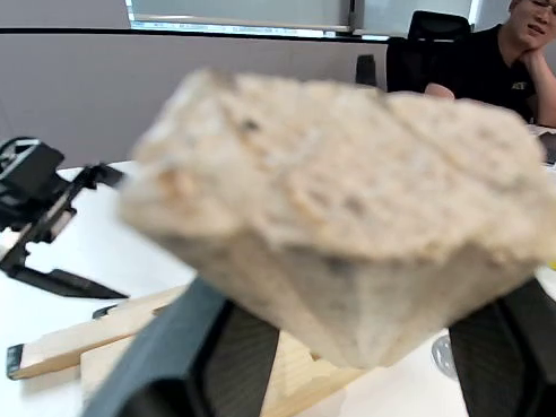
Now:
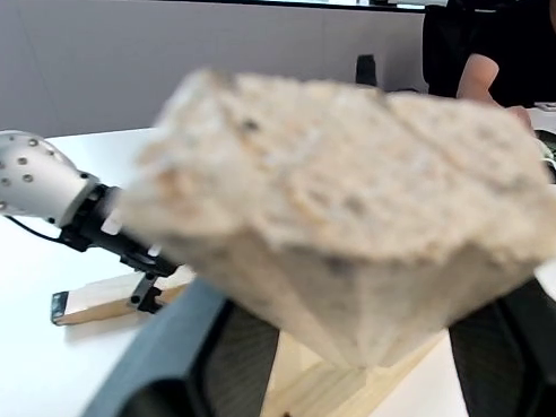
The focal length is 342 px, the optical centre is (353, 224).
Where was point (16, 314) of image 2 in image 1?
out of view
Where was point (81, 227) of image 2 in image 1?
moved
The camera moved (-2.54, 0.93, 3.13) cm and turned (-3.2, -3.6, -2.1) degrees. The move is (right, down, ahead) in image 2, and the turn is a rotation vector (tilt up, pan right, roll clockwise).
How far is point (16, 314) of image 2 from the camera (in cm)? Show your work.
Match in image 1: out of view, so can't triangulate
Depth ≈ 30.9 cm
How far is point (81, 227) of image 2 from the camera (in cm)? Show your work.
Match in image 1: it moved, so can't triangulate
Depth ≈ 25.7 cm
